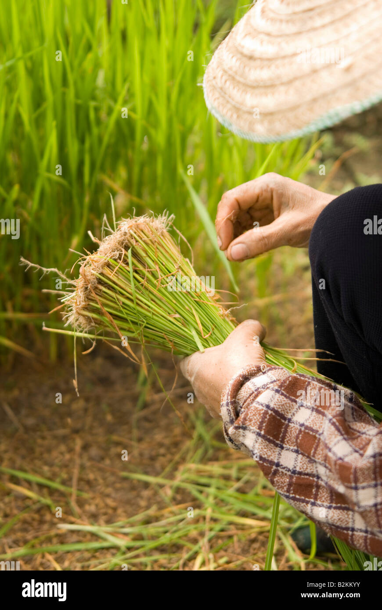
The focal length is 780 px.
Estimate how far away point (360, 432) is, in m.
0.687
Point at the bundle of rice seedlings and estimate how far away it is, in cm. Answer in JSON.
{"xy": [154, 303], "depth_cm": 84.5}
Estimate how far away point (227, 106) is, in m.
0.722
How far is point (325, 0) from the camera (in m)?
0.660
